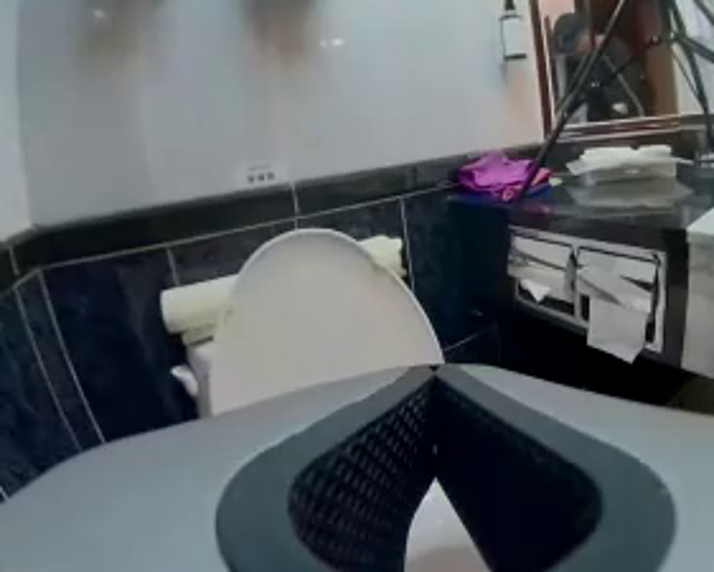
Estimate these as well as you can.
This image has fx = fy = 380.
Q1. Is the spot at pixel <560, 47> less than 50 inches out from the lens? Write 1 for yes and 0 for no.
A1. 1

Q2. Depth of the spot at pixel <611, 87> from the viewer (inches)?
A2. 32.7 inches

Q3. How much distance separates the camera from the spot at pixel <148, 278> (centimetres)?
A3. 66.9 centimetres

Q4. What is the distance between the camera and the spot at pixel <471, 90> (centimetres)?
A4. 79.0 centimetres

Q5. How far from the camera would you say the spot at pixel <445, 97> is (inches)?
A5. 30.4 inches

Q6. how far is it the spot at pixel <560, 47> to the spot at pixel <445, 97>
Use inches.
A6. 18.1 inches

